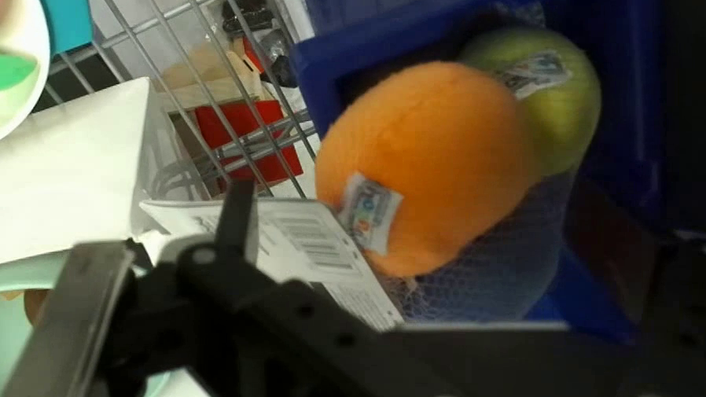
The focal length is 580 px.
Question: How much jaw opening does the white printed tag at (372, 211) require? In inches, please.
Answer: Around 0.6 inches

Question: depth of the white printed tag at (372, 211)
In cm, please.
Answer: Around 17.3 centimetres

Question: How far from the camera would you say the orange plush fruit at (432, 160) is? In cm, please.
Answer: Around 16.7 centimetres

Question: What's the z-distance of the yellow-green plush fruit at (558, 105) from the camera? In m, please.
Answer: Around 0.186 metres

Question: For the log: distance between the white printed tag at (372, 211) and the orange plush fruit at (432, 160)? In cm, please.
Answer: Around 2.4 centimetres

